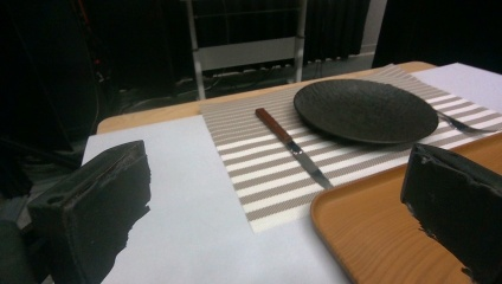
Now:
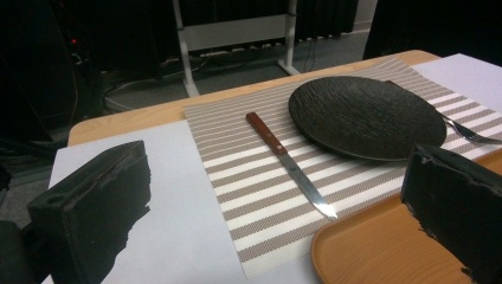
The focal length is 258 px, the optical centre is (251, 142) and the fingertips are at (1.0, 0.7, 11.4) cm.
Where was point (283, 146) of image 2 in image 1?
[289, 135]
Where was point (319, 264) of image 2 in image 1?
[318, 222]
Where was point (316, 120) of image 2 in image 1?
[319, 113]
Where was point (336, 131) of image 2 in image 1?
[338, 122]
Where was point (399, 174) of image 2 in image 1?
[396, 157]
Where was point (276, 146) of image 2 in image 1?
[282, 133]
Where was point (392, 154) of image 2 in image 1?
[389, 139]
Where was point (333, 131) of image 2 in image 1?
[335, 122]
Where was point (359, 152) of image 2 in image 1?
[358, 137]
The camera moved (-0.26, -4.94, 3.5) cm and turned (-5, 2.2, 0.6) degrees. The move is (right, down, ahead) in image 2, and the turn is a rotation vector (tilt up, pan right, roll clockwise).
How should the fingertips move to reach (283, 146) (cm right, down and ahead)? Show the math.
Match in image 1: (289, 135)
Lens distortion: small
Without the rotation = (289, 135) rotated by (5, -2.2, -0.6) degrees = (279, 112)
Shift in y = 112 - 146 = -34 px
Pixels from centre = 112 - 142 = -30 px
Depth = (focal length * move down - pixels from centre * move ahead) / shift = (258 * (-4.94) - (-30) * 3.5) / (-34) = (-1274.52 - (-105)) / (-34) = -1169.52 / (-34) = 34.4 cm
Right of the camera = (x - centre x) * depth / focal length = (283 - 251) * 34.4 / 258 = 4.3 cm
Down from the camera = (y - centre y) * depth / focal length = (146 - 142) * 34.4 / 258 = 0.5 cm
Offset = (right, down, depth) - fingertips = (4.3, 0.5, 34.4) - (1.0, 0.7, 11.4) = (3.3, -0.2, 23.0) cm
Between the fingers? no
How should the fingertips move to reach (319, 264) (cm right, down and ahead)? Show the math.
Match in image 1: (318, 222)
Lens distortion: small
Without the rotation = (318, 222) rotated by (5, -2.2, -0.6) degrees = (307, 197)
Shift in y = 197 - 264 = -67 px
Pixels from centre = 197 - 142 = 55 px
Depth = (focal length * move down - pixels from centre * move ahead) / shift = (258 * (-4.94) - 55 * 3.5) / (-67) = (-1274.52 - 192.5) / (-67) = -1467.02 / (-67) = 21.9 cm
Right of the camera = (x - centre x) * depth / focal length = (319 - 251) * 21.9 / 258 = 5.8 cm
Down from the camera = (y - centre y) * depth / focal length = (264 - 142) * 21.9 / 258 = 10.4 cm
Offset = (right, down, depth) - fingertips = (5.8, 10.4, 21.9) - (1.0, 0.7, 11.4) = (4.8, 9.7, 10.5) cm
Between the fingers? no
